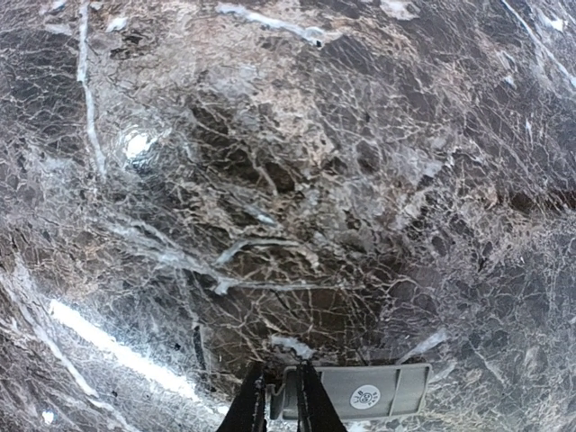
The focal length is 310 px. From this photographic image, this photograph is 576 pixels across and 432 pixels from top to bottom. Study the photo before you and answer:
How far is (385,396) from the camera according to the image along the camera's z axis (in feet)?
0.323

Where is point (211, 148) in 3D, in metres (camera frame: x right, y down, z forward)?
(-0.022, -0.021, 0.095)

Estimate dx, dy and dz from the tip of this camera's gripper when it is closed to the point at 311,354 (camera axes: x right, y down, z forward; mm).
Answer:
(11, -5, 4)

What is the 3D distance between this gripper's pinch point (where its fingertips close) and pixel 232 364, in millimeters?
17

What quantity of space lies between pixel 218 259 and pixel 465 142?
97 mm

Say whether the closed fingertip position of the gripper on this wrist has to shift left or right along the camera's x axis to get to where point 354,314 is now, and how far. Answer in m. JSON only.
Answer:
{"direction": "right", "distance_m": 0.024}

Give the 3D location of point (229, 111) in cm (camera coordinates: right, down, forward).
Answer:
(-1.6, -3.4, 9.5)

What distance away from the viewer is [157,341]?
9.6cm

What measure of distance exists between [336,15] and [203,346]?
0.126 metres

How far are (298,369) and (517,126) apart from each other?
12.6 centimetres

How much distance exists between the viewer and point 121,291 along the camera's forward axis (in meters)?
0.095

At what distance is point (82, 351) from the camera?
0.312ft

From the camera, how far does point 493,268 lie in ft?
0.323

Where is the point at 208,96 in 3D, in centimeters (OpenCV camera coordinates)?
(-2.3, -3.9, 9.4)

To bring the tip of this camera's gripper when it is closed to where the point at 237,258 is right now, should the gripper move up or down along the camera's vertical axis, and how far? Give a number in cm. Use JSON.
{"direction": "up", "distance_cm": 3.9}

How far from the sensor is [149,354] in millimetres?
96

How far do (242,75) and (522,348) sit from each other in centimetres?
16.1

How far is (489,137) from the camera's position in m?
0.097

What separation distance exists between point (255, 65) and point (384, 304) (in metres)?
0.091

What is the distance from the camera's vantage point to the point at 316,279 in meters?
0.097

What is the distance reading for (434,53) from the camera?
0.096 metres

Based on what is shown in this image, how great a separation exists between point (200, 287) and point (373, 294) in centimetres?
5.7
